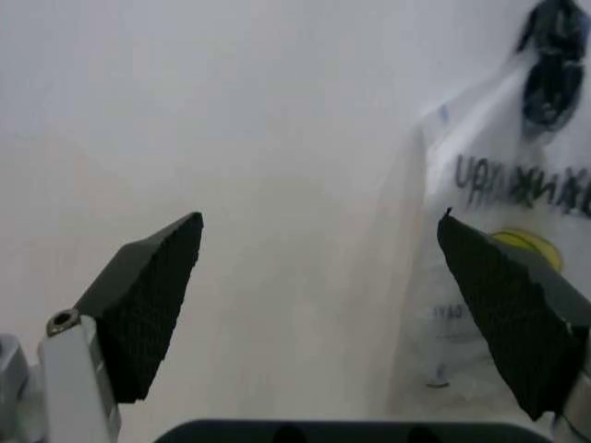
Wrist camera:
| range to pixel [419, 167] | 40.3 cm |
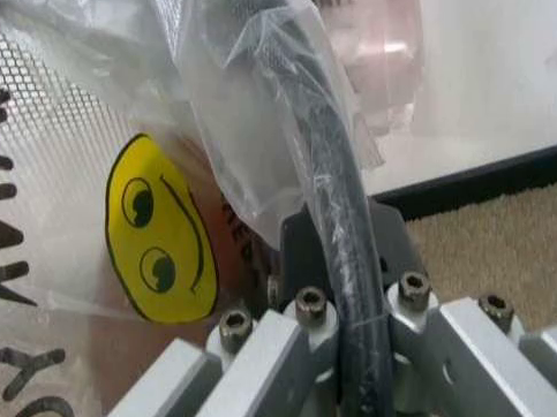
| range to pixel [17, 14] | 14.1 cm |
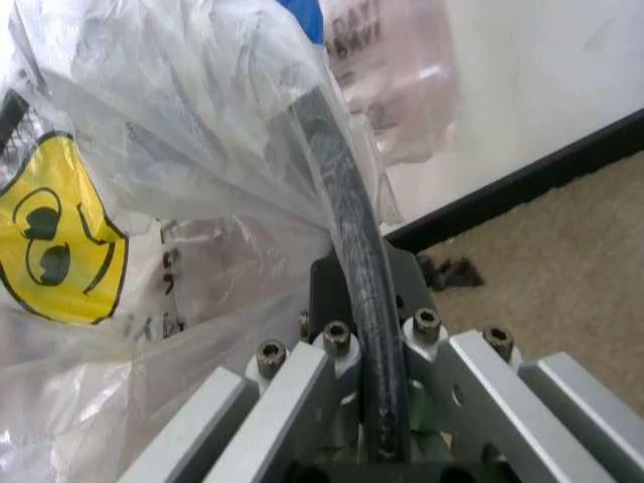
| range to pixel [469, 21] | 36.6 cm |
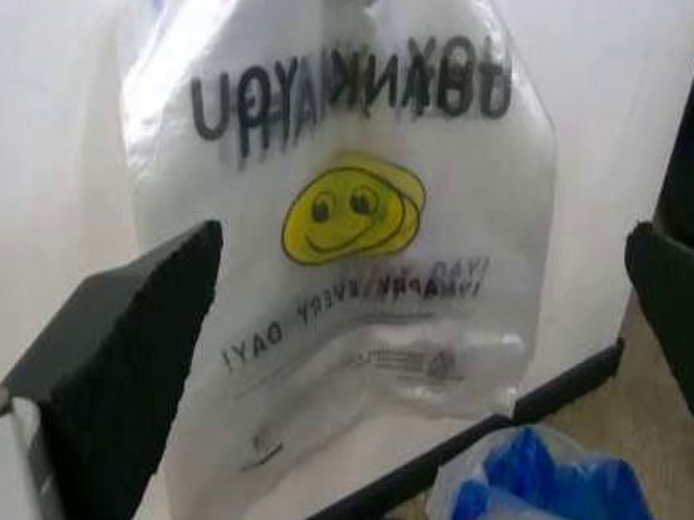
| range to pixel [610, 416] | 77.0 cm |
